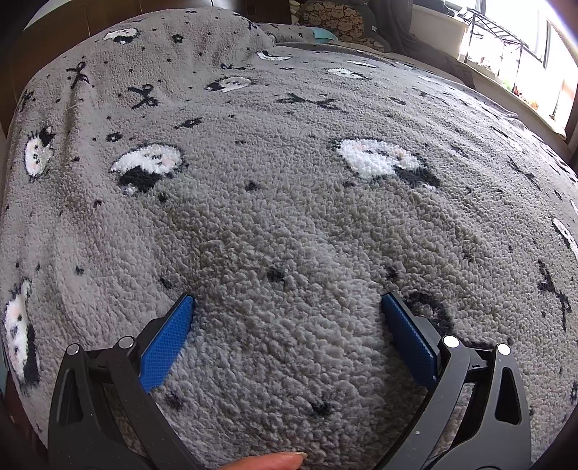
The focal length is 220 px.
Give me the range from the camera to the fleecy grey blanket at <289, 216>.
Depth: 4.9 inches.
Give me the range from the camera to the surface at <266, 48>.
Depth: 18.5 inches.
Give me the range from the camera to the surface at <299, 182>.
Depth: 5.7 inches.
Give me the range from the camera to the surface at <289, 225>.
Depth: 4.8 inches.
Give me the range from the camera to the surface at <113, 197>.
Depth: 5.4 inches.
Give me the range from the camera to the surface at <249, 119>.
Depth: 8.2 inches.
